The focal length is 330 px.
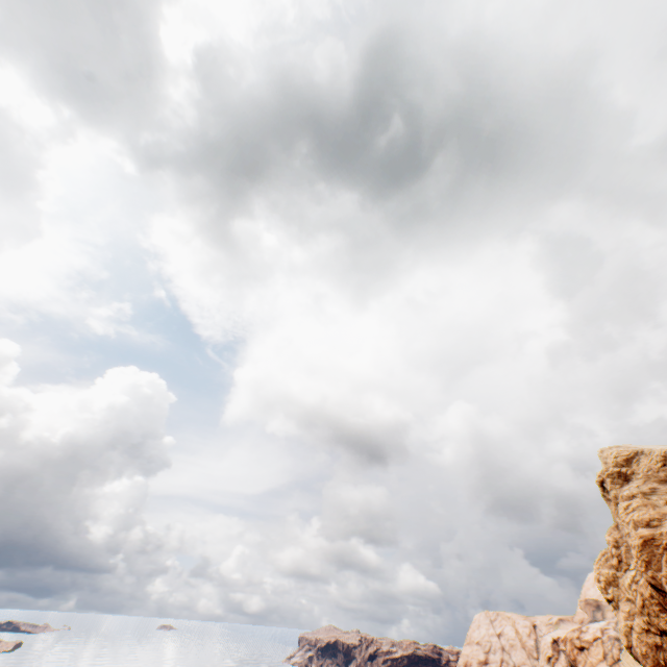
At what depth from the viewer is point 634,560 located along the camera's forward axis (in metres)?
25.8

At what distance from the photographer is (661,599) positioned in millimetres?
24141

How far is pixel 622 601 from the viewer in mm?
27969

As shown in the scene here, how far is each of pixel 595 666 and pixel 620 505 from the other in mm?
79318

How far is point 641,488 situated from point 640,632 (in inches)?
550

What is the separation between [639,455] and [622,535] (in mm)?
10201

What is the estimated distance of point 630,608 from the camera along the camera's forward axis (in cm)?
2684

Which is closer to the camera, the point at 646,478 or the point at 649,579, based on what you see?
the point at 649,579

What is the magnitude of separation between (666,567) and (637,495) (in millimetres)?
12197

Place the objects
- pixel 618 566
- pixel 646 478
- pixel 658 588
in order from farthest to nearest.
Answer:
pixel 646 478, pixel 618 566, pixel 658 588

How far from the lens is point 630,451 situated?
1475 inches

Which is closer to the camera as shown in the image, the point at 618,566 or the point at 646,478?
the point at 618,566

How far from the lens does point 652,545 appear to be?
984 inches

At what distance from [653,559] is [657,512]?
650 centimetres

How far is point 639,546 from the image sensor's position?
25.5m

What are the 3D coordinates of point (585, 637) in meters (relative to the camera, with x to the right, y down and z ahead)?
(60.14, 72.59, 79.69)

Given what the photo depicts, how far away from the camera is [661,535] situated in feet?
82.0

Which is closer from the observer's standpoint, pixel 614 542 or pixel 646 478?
pixel 614 542

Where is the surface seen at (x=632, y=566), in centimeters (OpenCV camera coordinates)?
(2526, 1971, 2822)

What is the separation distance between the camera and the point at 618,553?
29.9 meters

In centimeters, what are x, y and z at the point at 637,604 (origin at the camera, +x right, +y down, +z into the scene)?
(2339, 2090, 2567)

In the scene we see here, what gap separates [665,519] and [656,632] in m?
8.50

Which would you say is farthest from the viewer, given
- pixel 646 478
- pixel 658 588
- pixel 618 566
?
pixel 646 478
